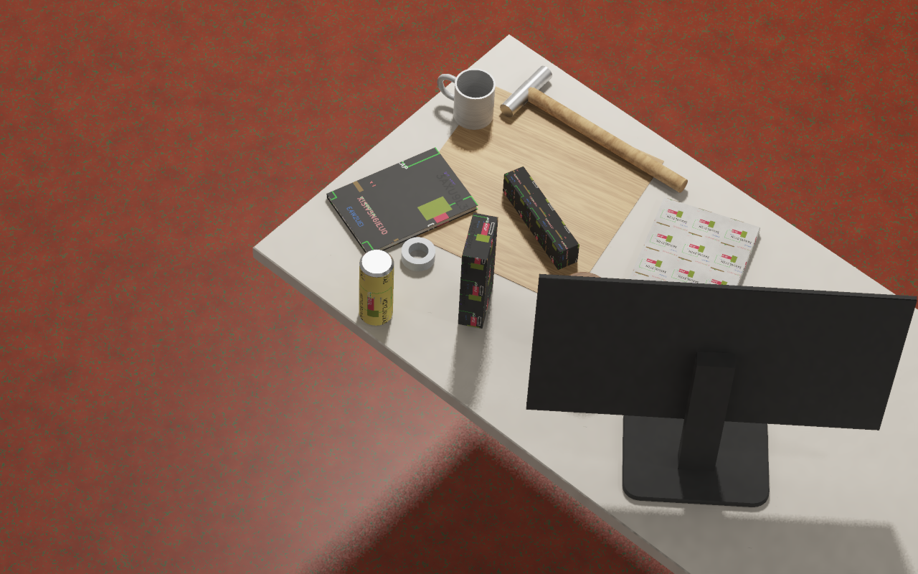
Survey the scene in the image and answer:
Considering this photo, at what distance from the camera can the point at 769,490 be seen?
13.000 feet

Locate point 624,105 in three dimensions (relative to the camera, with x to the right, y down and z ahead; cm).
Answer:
(33.4, -36.5, 535.1)

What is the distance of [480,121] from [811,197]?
1092mm

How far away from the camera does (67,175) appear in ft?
17.037

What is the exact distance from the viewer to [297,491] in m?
4.775

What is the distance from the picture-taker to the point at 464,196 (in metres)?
4.274

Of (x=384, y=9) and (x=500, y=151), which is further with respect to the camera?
(x=384, y=9)

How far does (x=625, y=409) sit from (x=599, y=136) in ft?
2.011

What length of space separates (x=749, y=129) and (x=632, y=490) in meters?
1.540

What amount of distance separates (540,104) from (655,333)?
0.750 meters

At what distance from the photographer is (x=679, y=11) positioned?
5.510 meters

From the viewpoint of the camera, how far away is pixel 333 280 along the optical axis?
13.711ft

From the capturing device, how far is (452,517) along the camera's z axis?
187.14 inches

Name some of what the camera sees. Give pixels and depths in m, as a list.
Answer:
- monitor [711,373]: 3.775 m
- book [401,201]: 4.263 m

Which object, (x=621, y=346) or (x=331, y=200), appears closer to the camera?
(x=621, y=346)

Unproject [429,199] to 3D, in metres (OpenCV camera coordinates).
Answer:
(-0.047, -0.141, 4.268)

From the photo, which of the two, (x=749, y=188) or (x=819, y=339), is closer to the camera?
(x=819, y=339)

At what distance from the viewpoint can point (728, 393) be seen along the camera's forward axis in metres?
3.813
